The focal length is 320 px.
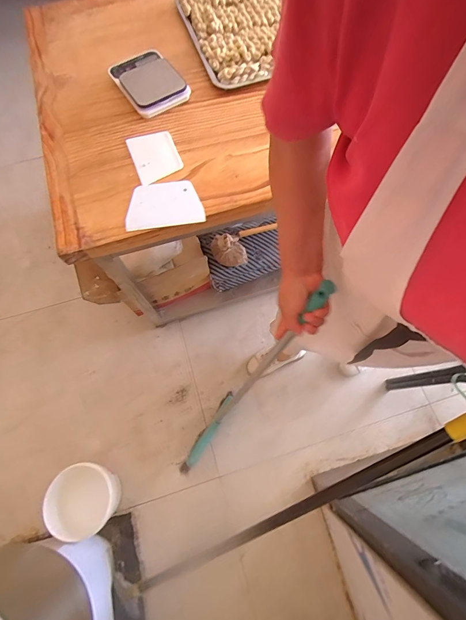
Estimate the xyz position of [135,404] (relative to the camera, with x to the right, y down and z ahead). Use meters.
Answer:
(-0.350, 0.339, 1.177)

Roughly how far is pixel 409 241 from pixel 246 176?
50.7 centimetres

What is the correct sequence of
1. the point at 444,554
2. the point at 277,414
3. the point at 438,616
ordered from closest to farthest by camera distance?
the point at 438,616
the point at 444,554
the point at 277,414

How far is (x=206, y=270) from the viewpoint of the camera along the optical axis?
1088 millimetres

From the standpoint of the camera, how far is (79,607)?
2.712 feet

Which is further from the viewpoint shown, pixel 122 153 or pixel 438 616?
pixel 122 153

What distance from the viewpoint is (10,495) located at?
1055mm

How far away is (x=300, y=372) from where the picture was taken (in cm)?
120.0

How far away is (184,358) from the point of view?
48.82 inches

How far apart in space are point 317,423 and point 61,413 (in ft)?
2.94

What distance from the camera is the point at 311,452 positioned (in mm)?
1127

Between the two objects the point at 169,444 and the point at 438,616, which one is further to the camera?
the point at 169,444

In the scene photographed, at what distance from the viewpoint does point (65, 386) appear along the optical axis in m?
1.16

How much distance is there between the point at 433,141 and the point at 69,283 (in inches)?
53.68

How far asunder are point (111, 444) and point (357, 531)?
2.596ft

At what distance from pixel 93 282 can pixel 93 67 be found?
57.8cm

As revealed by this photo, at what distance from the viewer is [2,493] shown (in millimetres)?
1057

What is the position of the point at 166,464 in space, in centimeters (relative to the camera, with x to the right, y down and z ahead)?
(-22.6, 52.3, 111.4)

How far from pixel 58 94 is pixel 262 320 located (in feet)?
3.00

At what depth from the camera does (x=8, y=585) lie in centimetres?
75.2

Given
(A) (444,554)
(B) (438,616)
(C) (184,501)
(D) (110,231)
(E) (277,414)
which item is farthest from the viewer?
(E) (277,414)

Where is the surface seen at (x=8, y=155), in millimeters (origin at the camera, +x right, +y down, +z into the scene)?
(-917, -636, 1312)

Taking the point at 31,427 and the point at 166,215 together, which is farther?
the point at 31,427
